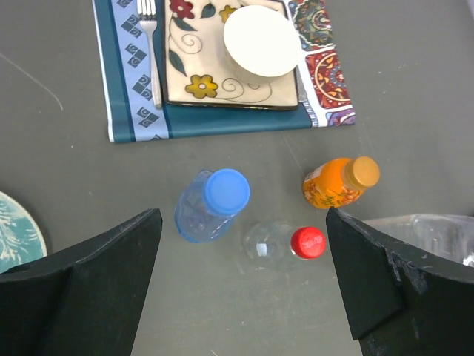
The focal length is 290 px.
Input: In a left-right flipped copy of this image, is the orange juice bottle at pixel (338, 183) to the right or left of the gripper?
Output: left
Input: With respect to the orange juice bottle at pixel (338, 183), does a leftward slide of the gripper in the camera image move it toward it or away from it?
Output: away from it
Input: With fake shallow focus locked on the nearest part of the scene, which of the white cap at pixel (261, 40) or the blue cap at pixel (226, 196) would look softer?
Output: the white cap
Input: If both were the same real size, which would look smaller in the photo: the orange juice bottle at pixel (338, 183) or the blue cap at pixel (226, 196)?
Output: the orange juice bottle
